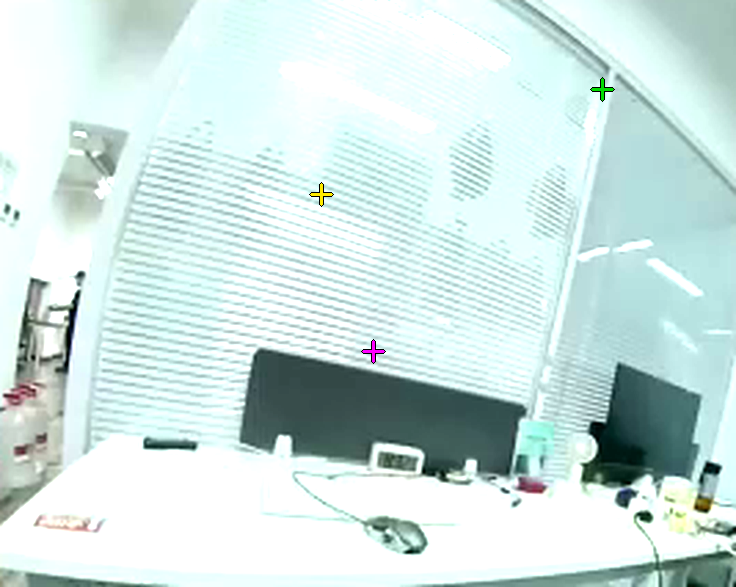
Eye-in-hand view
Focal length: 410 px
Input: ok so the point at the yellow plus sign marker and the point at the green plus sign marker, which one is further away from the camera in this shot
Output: point at the green plus sign marker
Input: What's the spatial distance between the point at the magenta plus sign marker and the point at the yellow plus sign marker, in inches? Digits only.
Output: 17.0
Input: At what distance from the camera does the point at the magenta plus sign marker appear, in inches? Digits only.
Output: 45.6
